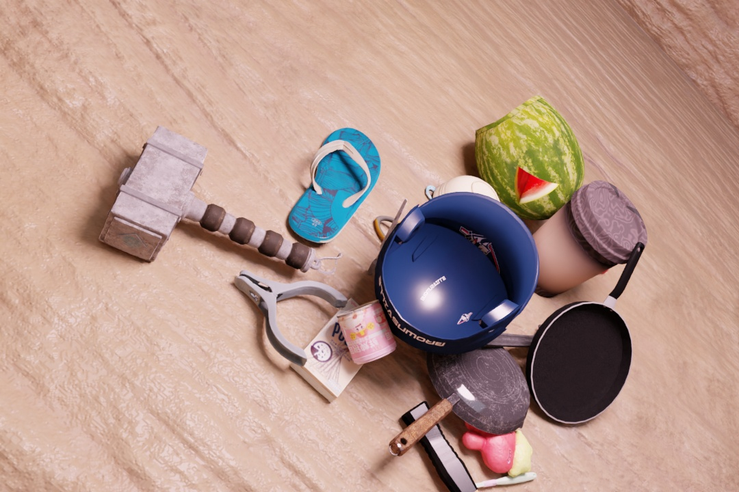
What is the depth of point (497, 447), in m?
0.982
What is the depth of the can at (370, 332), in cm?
90.9
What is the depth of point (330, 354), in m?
0.924
